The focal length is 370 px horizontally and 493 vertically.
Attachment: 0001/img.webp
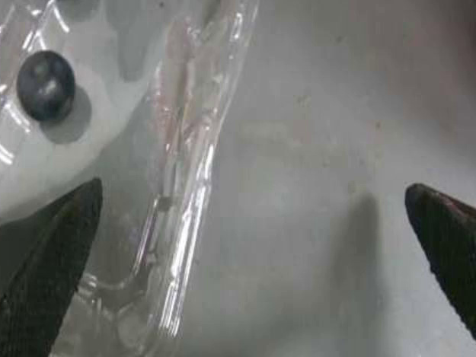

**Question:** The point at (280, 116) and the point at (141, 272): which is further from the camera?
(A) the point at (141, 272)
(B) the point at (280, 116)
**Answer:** B

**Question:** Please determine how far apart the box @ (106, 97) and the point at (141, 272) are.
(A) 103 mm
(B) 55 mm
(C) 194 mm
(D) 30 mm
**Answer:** B

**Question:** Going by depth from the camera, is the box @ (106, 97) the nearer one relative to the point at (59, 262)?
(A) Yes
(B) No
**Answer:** B

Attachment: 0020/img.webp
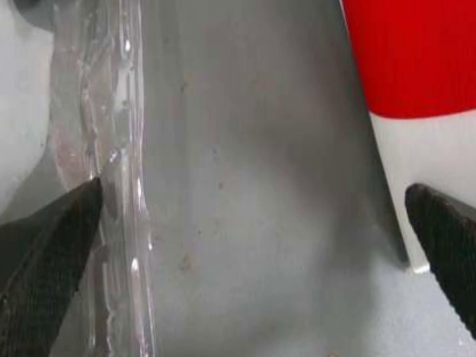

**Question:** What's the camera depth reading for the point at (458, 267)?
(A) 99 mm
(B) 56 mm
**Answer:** A

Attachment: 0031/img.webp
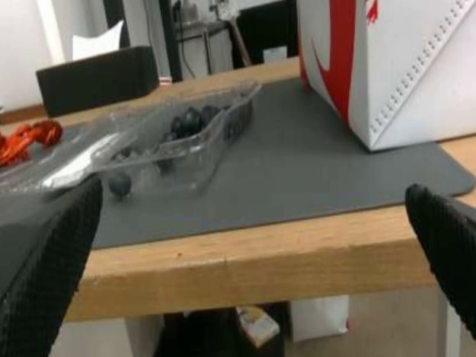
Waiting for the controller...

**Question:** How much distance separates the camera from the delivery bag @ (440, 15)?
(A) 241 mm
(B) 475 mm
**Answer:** A

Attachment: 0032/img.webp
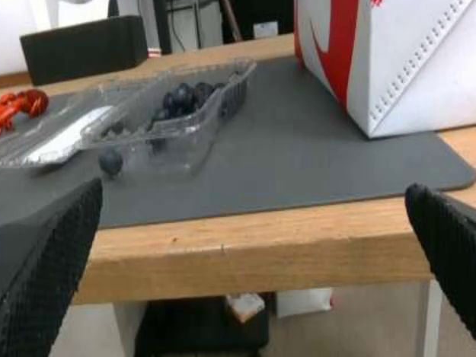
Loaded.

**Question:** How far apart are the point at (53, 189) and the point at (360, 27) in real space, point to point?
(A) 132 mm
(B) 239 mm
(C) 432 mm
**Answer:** B

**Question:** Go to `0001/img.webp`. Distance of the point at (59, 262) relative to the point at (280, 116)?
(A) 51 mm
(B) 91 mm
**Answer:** B

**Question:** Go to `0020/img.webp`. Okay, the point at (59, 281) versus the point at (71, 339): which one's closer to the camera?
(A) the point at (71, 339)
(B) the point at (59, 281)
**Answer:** B

